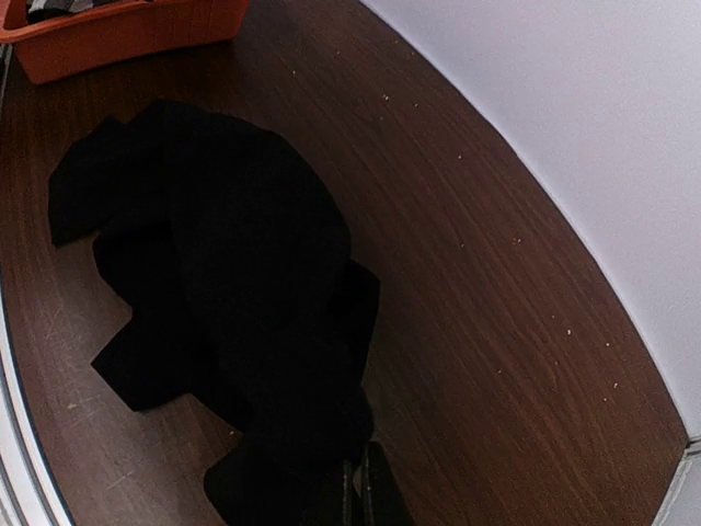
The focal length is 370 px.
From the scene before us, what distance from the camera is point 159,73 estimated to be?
1.354ft

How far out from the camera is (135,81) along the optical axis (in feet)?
1.295

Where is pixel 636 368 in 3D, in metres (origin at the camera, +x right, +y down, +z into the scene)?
(0.427, 0.164, 0.436)

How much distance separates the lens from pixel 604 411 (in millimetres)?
378

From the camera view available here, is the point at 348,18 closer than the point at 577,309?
No

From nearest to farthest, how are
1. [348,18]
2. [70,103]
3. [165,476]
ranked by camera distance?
[165,476] < [70,103] < [348,18]

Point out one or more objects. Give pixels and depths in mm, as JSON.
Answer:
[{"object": "basket", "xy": [131, 33], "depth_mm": 348}]

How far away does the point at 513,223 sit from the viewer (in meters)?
0.481

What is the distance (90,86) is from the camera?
0.368m

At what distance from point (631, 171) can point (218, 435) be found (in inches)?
23.74

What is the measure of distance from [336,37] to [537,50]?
13.74 inches

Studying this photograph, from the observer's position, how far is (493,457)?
0.310 m

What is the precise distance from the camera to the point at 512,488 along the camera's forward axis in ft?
0.975

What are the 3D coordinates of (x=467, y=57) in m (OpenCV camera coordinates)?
(0.202, -0.370, 0.586)

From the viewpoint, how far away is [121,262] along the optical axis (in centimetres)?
27.7

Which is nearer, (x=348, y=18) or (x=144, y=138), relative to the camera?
(x=144, y=138)

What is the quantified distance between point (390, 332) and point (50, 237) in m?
0.342

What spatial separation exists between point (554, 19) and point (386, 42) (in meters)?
0.327
